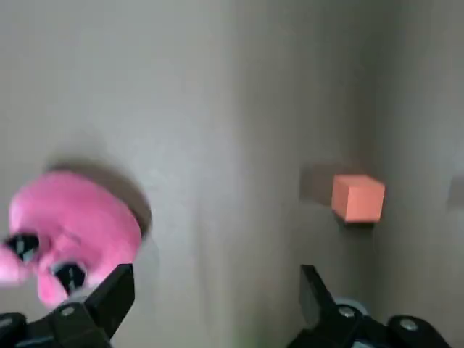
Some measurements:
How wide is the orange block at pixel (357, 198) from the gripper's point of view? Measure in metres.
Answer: 0.086 m
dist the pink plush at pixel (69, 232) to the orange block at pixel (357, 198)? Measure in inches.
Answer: 17.1 in
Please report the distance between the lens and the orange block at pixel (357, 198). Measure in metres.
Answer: 0.456 m
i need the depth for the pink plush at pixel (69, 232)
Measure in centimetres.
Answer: 37.7 cm
